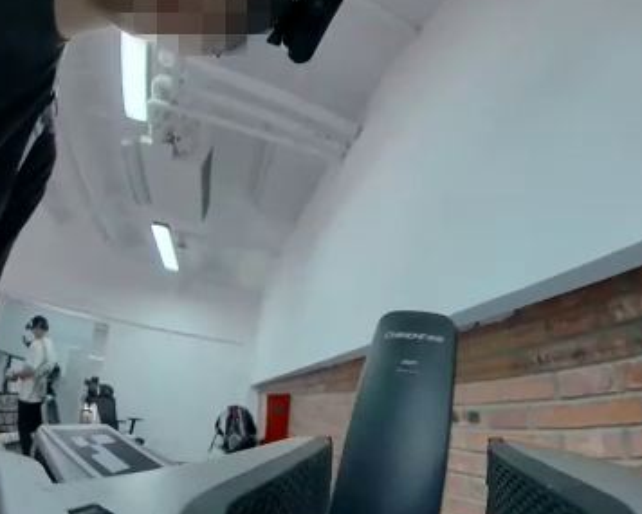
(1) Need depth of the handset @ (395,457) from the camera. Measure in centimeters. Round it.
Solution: That's 10cm.
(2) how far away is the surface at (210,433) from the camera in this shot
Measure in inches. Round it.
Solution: Its depth is about 151in.
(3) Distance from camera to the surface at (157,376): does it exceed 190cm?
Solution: Yep
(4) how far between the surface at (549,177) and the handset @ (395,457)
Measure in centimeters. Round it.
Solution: I'd say 50cm.
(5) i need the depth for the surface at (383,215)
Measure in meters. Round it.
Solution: I'd say 0.98m.
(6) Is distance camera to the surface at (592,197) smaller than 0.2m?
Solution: Nope
